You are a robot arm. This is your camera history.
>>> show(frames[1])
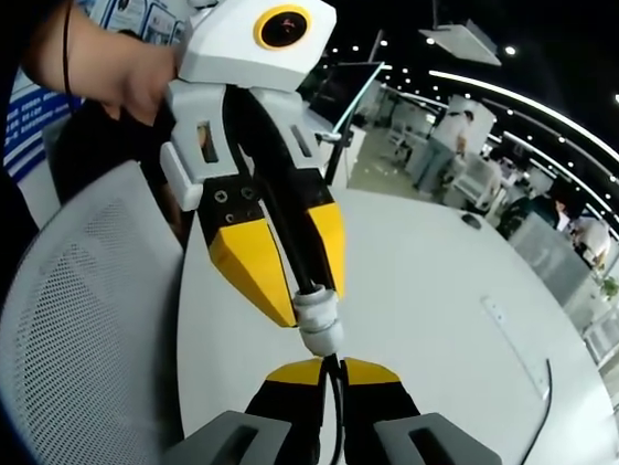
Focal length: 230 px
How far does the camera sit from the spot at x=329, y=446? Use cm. 15.9 centimeters.
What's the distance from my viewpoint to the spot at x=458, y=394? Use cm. 22.0 centimeters.
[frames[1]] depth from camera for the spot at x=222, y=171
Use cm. 9.1 centimeters.
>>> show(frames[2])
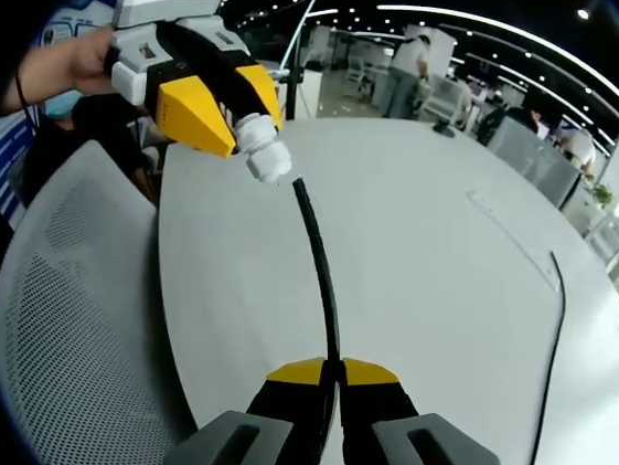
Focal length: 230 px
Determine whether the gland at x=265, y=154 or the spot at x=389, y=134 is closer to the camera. The gland at x=265, y=154.
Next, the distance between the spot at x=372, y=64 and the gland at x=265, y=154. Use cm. 538.4 centimeters.
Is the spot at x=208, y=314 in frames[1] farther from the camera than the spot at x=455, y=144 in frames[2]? No.
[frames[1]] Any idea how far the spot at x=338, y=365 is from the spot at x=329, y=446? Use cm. 15.8 centimeters.
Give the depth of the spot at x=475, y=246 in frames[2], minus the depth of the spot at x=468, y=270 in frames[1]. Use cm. -18.6 centimeters.
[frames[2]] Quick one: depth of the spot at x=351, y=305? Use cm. 23.0 centimeters.
